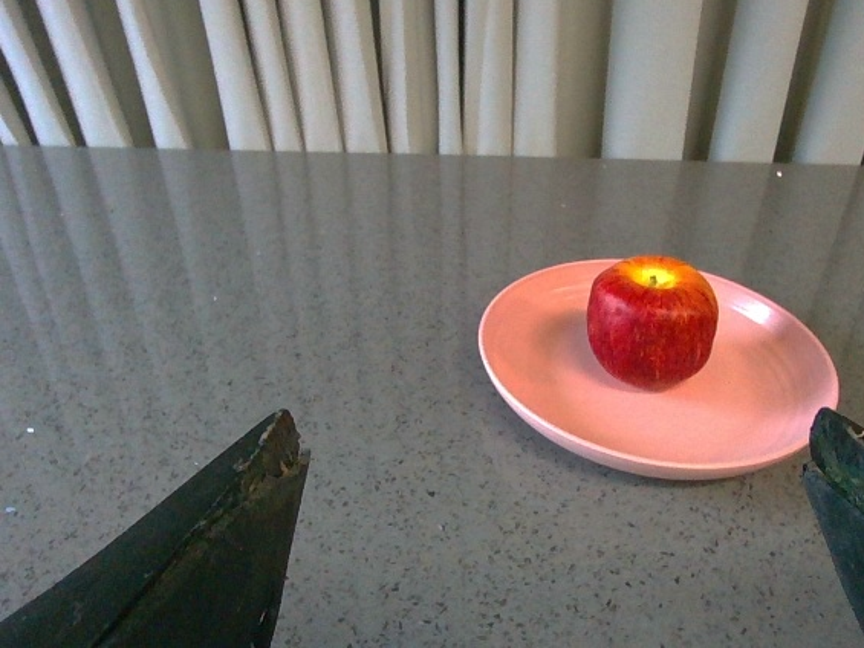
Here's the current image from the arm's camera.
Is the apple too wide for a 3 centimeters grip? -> Yes.
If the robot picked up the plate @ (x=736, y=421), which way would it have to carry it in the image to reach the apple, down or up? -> Up.
